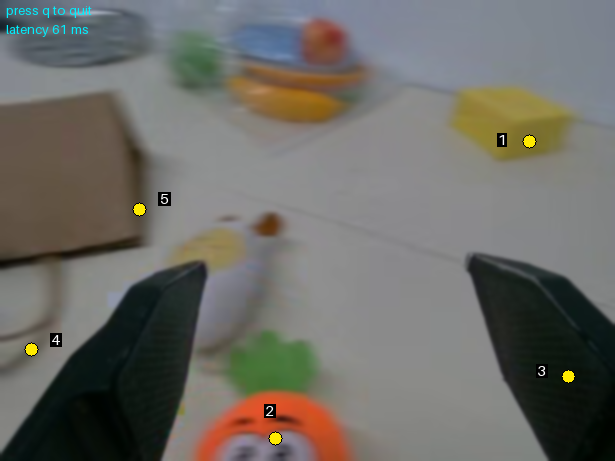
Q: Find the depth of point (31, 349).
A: 226 mm.
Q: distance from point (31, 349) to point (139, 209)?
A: 132 mm.
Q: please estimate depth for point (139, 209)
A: 321 mm.
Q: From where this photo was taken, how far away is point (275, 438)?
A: 149 mm.
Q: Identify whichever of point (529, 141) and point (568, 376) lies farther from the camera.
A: Point (529, 141).
